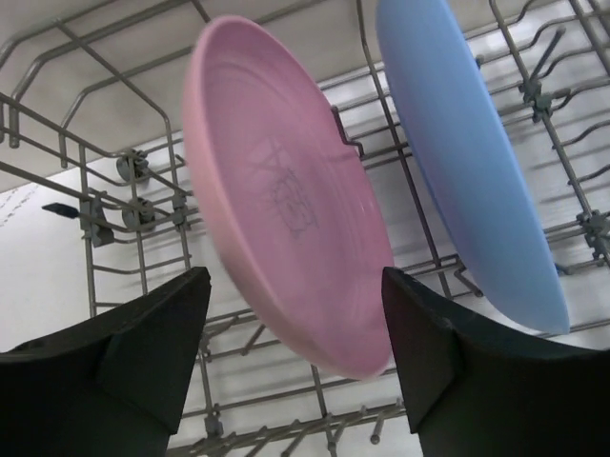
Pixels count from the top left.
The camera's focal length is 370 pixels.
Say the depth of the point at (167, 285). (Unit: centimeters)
Approx. 12.1 cm.

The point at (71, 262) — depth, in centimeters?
Approx. 38.5 cm.

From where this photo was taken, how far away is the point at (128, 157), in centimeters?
Approx. 35.9 cm.

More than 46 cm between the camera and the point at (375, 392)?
No.

